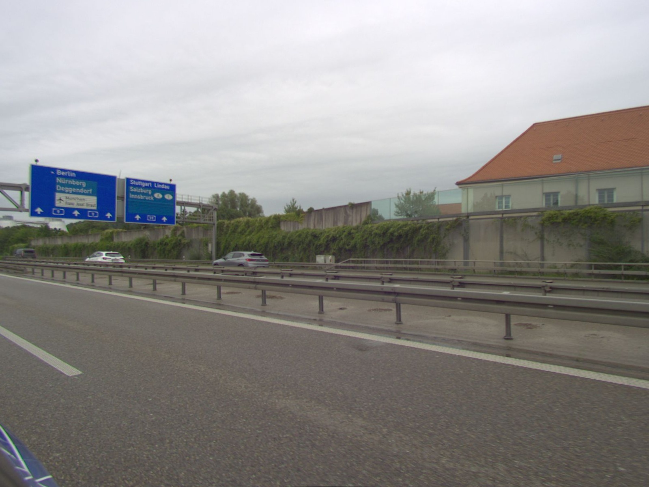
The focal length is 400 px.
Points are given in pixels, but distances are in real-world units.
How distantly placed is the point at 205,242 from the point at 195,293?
54.6 meters

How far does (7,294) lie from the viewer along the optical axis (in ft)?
47.4

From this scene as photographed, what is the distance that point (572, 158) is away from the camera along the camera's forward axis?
29.0 metres

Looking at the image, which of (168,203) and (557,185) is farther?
(168,203)

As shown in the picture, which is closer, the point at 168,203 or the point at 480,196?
the point at 480,196

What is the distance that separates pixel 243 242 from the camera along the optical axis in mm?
56430

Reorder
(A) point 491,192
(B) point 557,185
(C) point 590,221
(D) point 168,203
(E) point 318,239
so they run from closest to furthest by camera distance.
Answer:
(C) point 590,221 → (B) point 557,185 → (A) point 491,192 → (E) point 318,239 → (D) point 168,203

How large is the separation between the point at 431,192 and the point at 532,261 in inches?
788

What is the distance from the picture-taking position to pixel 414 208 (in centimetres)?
4268

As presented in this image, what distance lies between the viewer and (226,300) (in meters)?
11.4

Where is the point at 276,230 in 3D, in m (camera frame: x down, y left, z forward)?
(-1.62, 5.95, 50.75)

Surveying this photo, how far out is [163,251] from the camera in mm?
73127

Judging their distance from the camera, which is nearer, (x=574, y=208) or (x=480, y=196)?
(x=574, y=208)

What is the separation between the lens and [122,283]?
17829mm

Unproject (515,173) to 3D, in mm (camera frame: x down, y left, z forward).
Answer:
(-5148, -14389, 30206)

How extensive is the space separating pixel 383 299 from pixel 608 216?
2108cm

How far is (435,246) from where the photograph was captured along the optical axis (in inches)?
1184

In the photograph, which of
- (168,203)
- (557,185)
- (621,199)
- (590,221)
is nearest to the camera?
(590,221)

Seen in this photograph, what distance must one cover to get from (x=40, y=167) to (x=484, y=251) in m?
46.8

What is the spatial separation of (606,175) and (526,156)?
610 cm

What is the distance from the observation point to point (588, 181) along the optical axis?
2710cm

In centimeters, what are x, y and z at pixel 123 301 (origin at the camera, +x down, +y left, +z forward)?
(159, 570, 1157)

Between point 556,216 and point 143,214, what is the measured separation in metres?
48.1
